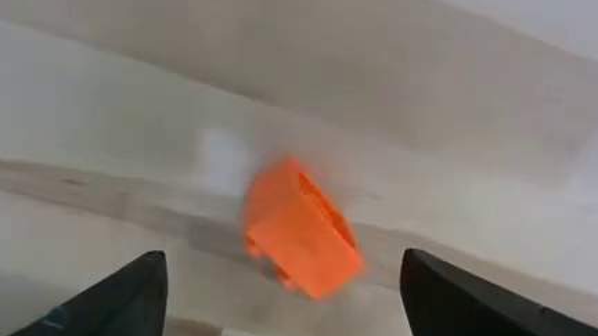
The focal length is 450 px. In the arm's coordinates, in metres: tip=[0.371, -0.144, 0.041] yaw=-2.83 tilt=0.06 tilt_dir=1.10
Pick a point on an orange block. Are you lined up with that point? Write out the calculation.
Orange block: pixel (300, 228)
Where the gripper would land: (292, 237)
Gap right in the picture ~ 0.003 m
Gap up in the picture ~ 0.002 m
Picture right, in the arm's axes = (cos(yaw), sin(yaw)) = (cos(-2.83), sin(-2.83)) = (-0.952, -0.307)
Picture up, in the arm's axes = (-sin(yaw), cos(yaw)) = (0.307, -0.952)
Move = gap right * picture right + gap up * picture up = 0.003 * (-0.952, -0.307) + 0.002 * (0.307, -0.952) = (-0.002, -0.003) m
Target = tip + move = (0.371, -0.144) + (-0.002, -0.003) = (0.369, -0.147) m
Length of the move = sqrt((-0.002)**2 + (-0.003)**2) = 0.004 m
Lined up (within 0.02 m)? 0.004 < 0.02, so yes
